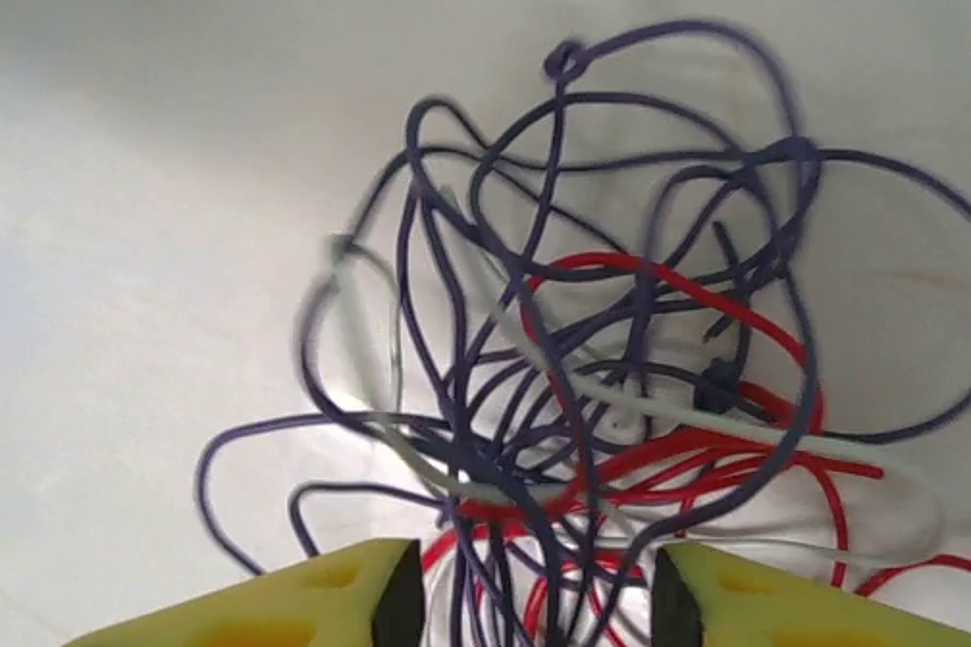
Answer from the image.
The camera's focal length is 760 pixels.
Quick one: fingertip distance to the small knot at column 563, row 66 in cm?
9.0
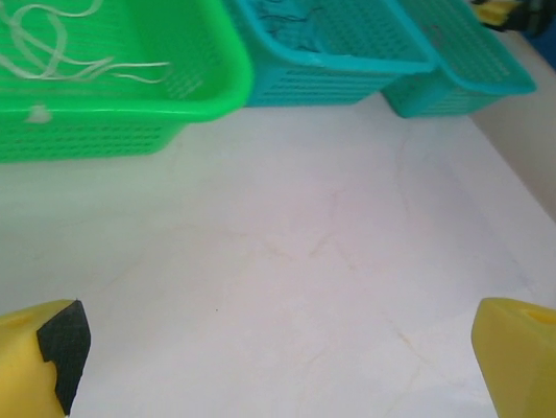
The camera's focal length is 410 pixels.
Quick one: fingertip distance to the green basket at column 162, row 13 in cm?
34.7
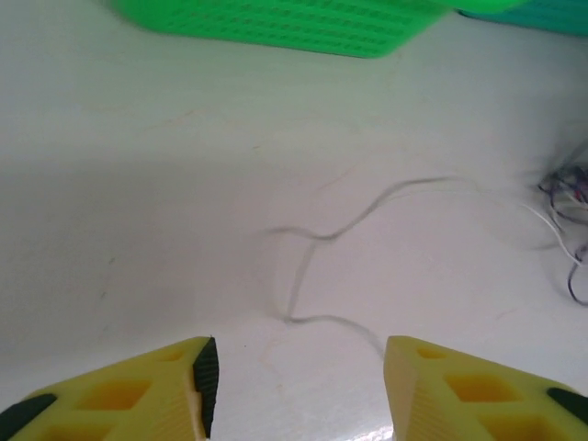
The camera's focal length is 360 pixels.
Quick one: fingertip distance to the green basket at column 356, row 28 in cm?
18.7
